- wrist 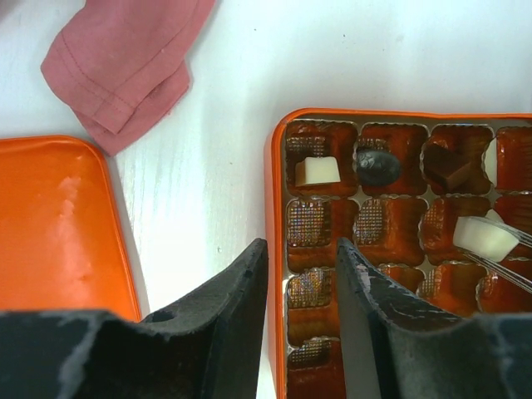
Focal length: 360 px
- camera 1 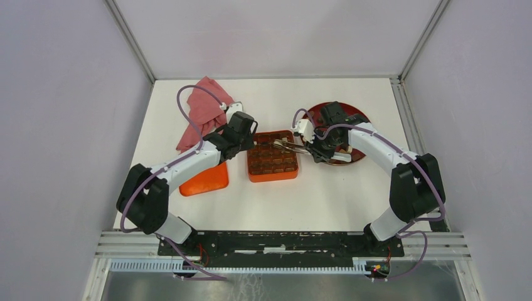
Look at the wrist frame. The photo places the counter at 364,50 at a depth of 24.2 cm.
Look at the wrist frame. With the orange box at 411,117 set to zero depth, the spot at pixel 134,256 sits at 4.7 cm.
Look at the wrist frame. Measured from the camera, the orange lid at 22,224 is 23.0 cm away.
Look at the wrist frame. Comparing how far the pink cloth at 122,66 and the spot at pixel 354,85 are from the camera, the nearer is the pink cloth at 122,66.
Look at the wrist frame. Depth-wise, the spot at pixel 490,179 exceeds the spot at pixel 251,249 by 8.6 cm.
